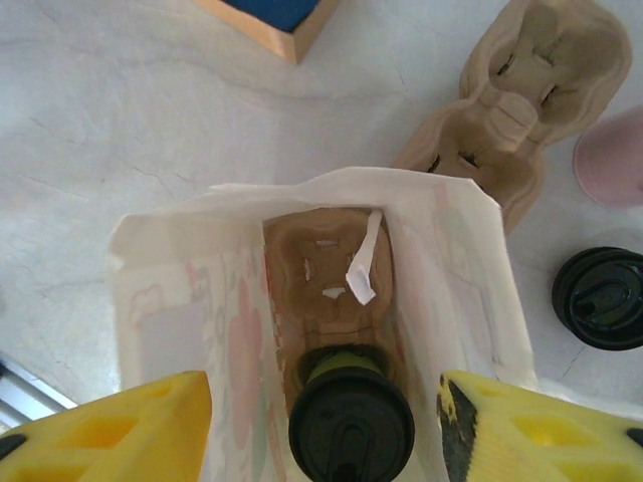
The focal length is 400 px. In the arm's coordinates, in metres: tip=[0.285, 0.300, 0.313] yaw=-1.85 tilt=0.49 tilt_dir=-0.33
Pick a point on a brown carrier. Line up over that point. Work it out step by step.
Brown carrier: pixel (322, 266)
Spot straight below the gripper: (314, 289)
Error right in the image ≈ 0.008 m
Error up in the image ≈ 0.021 m
Image right, in the arm's axes = (cos(yaw), sin(yaw)) = (cos(-1.85), sin(-1.85)) = (-0.276, -0.961)
Image up, in the arm's axes = (-sin(yaw), cos(yaw)) = (0.961, -0.276)
Move = error right × image right + error up × image up = 0.008 × (-0.276, -0.961) + 0.021 × (0.961, -0.276) = (0.018, -0.013) m
New position = tip + move = (0.285, 0.300) + (0.018, -0.013) = (0.303, 0.287) m
Length of the move = √(0.018² + (-0.013)²) = 0.022 m
Lined up before moving (within 0.02 m)? 0.022 ≥ 0.02, so no
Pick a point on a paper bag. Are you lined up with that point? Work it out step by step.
Paper bag: pixel (161, 291)
Spot straight below the gripper: (314, 289)
Error right in the image ≈ -0.058 m
Error up in the image ≈ 0.019 m
Image right, in the arm's axes = (cos(yaw), sin(yaw)) = (cos(-1.85), sin(-1.85)) = (-0.276, -0.961)
Image up, in the arm's axes = (-sin(yaw), cos(yaw)) = (0.961, -0.276)
Move = error right × image right + error up × image up = -0.058 × (-0.276, -0.961) + 0.019 × (0.961, -0.276) = (0.034, 0.050) m
New position = tip + move = (0.285, 0.300) + (0.034, 0.050) = (0.319, 0.350) m
Length of the move = √(0.034² + 0.050²) = 0.060 m
Lined up (within 0.02 m)? 0.060 ≥ 0.02, so no
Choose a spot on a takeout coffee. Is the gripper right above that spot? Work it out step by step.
Takeout coffee: pixel (352, 430)
Spot straight below the gripper: (314, 289)
Error right in the image ≈ 0.024 m
Error up in the image ≈ -0.086 m
Image right, in the arm's axes = (cos(yaw), sin(yaw)) = (cos(-1.85), sin(-1.85)) = (-0.276, -0.961)
Image up, in the arm's axes = (-sin(yaw), cos(yaw)) = (0.961, -0.276)
Move = error right × image right + error up × image up = 0.024 × (-0.276, -0.961) + (-0.086) × (0.961, -0.276) = (-0.089, 0.001) m
New position = tip + move = (0.285, 0.300) + (-0.089, 0.001) = (0.196, 0.301) m
Length of the move = √((-0.089)² + 0.001²) = 0.089 m
Lined up (within 0.02 m)? 0.089 ≥ 0.02, so no
